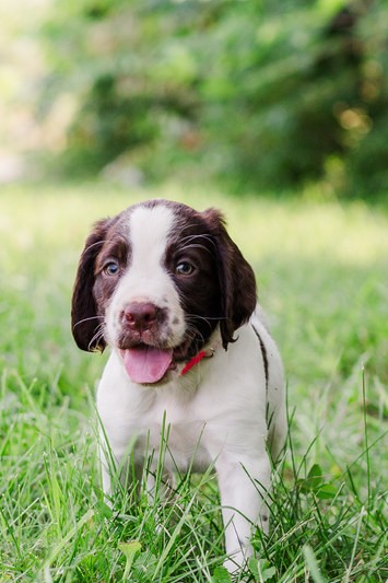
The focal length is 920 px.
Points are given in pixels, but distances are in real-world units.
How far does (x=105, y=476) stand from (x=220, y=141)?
891 centimetres

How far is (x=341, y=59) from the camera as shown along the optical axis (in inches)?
381

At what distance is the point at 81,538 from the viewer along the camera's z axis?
6.87 ft

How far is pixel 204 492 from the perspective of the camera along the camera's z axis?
2.70 m

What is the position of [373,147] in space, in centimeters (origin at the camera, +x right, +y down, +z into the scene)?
(184, -148, 953)

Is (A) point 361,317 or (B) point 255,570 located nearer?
(B) point 255,570

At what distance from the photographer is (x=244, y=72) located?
964cm

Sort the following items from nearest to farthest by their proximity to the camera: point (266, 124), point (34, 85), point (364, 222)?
point (364, 222) → point (266, 124) → point (34, 85)

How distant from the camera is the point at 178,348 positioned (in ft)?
7.54

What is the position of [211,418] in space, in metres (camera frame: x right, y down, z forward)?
(0.05, 0.33, 2.36)

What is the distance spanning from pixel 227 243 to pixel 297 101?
7333 mm

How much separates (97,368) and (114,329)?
4.86ft

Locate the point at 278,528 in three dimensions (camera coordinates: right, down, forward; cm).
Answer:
(21, 59, 226)

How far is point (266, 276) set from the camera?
554 centimetres

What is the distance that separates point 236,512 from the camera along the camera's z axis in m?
2.25

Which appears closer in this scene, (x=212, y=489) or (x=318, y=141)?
(x=212, y=489)

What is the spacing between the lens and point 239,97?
1012 cm

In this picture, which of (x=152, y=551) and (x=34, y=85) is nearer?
(x=152, y=551)

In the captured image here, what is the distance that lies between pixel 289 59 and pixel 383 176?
162 cm

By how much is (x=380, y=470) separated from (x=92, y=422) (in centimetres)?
99

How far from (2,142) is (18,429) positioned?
13.0m

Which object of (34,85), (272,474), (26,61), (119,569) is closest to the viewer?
(119,569)

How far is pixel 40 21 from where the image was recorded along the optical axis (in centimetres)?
1312
